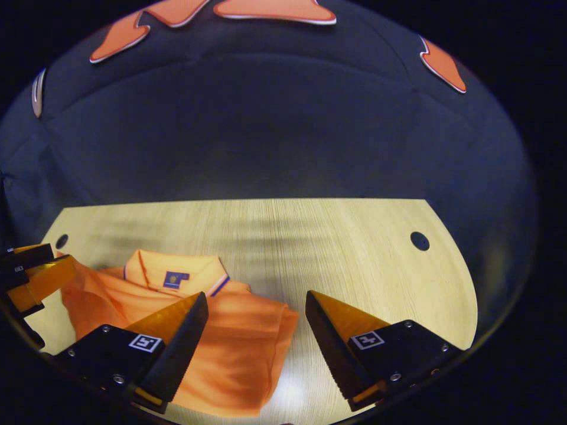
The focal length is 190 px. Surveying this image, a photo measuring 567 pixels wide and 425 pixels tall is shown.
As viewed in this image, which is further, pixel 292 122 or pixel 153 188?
pixel 153 188

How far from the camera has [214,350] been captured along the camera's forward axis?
0.496ft

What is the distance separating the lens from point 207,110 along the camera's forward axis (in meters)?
0.218

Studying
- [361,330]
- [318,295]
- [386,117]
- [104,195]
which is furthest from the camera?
[104,195]

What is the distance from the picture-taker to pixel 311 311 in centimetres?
13.1

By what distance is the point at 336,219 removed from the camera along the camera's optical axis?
0.359m

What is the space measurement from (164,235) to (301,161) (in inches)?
11.24

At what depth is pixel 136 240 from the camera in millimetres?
270

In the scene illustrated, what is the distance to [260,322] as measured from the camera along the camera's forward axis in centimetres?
19.5

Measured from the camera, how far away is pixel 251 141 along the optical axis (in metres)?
0.273

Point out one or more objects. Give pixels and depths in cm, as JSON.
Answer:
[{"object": "shirt", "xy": [221, 330], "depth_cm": 17.5}, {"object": "pale wooden table", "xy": [346, 248], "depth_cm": 30.5}, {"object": "dark-trimmed collar", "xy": [174, 273], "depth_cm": 23.1}]

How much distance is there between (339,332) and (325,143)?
0.287 metres

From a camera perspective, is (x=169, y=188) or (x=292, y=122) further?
(x=169, y=188)

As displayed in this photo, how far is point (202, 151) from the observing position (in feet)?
0.903

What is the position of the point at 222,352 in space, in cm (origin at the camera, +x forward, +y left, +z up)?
(15.2, 6.1, -18.1)

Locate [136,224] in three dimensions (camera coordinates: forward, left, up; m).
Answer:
(0.300, 0.296, -0.026)

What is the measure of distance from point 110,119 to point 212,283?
1.145 feet
